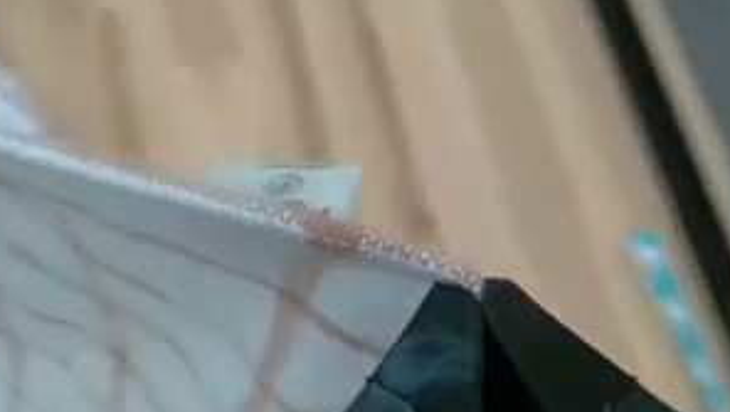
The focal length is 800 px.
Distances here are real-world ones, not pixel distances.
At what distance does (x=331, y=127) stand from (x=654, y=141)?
0.657 feet

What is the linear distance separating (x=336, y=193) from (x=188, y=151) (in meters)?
0.10

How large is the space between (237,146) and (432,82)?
0.13 metres

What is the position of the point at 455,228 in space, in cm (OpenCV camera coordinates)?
(5.4, 1.3, 47.8)

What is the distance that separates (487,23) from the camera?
1.717 feet

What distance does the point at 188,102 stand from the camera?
51.7 centimetres

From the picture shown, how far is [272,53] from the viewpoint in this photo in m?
0.53

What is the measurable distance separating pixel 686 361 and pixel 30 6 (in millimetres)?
476

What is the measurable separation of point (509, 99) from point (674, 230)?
12.9 centimetres

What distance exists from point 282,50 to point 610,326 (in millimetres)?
269

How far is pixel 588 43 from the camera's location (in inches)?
20.22

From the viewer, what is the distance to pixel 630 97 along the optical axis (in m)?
0.50

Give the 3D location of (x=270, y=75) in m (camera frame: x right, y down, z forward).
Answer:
(-0.061, -0.085, 0.520)

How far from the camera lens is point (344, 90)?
514 millimetres

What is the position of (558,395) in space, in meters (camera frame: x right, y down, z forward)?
(0.018, 0.017, 0.072)

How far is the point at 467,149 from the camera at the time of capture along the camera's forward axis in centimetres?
49.5

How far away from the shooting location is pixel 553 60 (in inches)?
20.12

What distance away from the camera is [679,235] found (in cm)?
46.5
